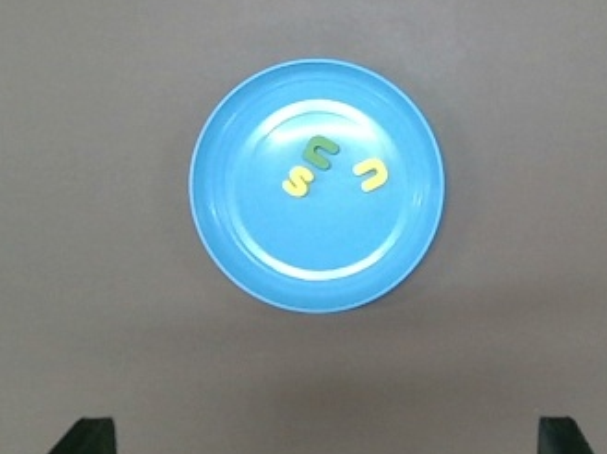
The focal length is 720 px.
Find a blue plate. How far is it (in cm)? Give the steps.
Position in the image: (318, 163)
Edge pixels: (190, 186), (443, 186)
Size in the image = 443 - 190 = 253 px
Actual size ≈ 19.6 cm
Distance from the camera = focal length · actual size / size in the image = 720 · 19.6 / 253 = 55.8 cm
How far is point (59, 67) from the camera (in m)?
0.576
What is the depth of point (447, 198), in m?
0.578
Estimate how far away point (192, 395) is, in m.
0.580
